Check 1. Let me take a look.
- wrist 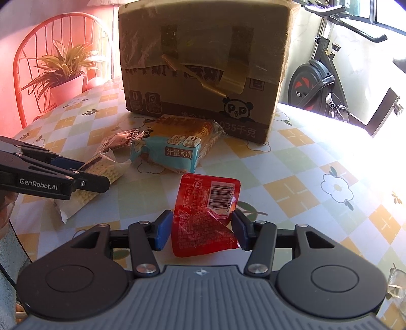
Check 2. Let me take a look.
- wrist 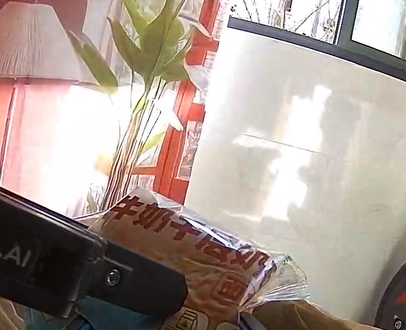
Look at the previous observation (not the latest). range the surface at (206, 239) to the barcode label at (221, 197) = 4 centimeters
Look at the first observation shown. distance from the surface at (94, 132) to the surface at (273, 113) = 31 centimeters
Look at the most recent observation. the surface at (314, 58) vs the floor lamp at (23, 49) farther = the surface at (314, 58)
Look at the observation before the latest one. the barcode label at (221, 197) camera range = 16 centimeters
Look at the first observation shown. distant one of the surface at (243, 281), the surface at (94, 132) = the surface at (94, 132)
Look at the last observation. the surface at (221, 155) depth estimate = 128 centimeters
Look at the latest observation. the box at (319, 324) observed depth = 31 centimeters
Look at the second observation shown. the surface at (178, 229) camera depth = 15 centimeters
